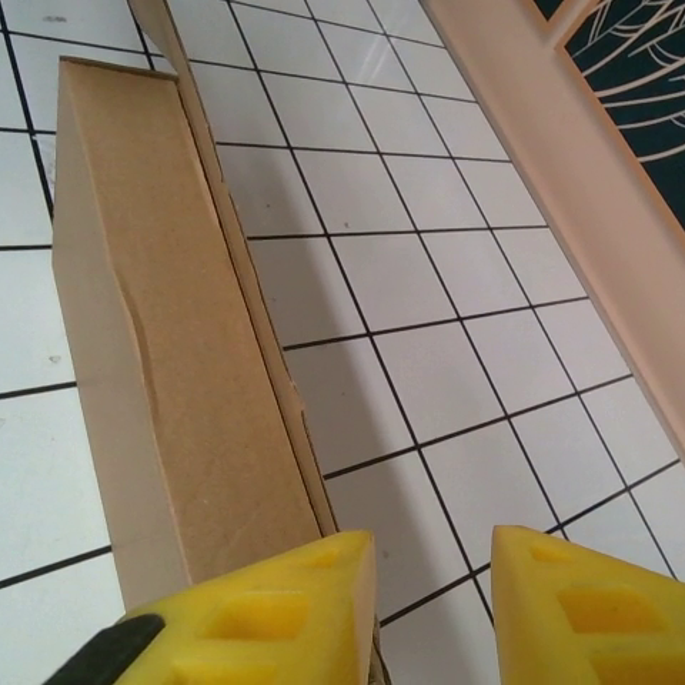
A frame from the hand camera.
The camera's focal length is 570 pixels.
you're the gripper. is the paper box near column 167, row 343 less than 7 cm from your fingertips?
No
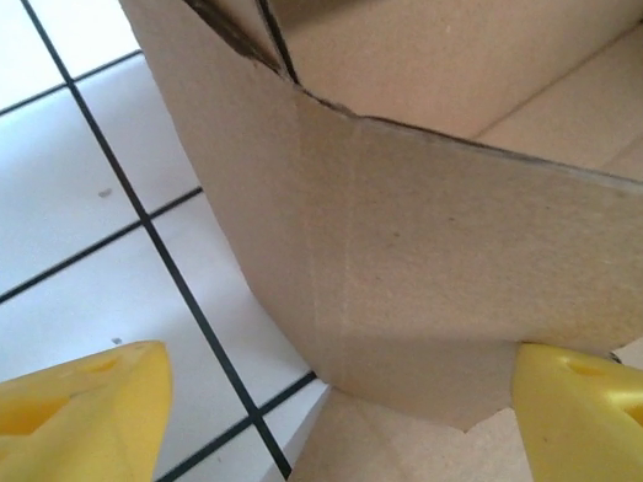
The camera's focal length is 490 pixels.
you're the gripper. is the paper box near column 435, row 248 less than 8.6 cm from your fingertips?
Yes
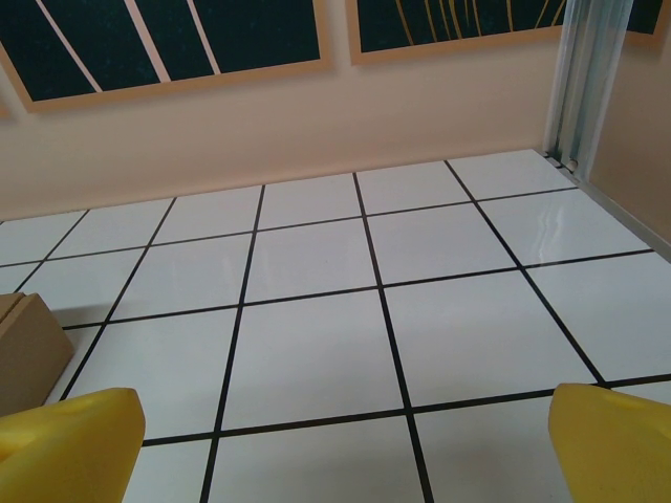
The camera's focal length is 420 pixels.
you're the gripper. is the box near column 26, row 351 less than 42 cm from your fingertips?
Yes
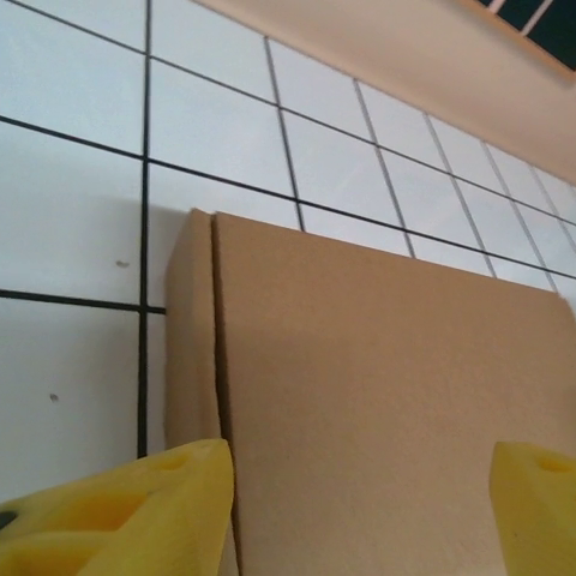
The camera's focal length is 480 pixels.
you're the gripper. is the paper box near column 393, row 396 less than 20 cm from your fingertips?
Yes
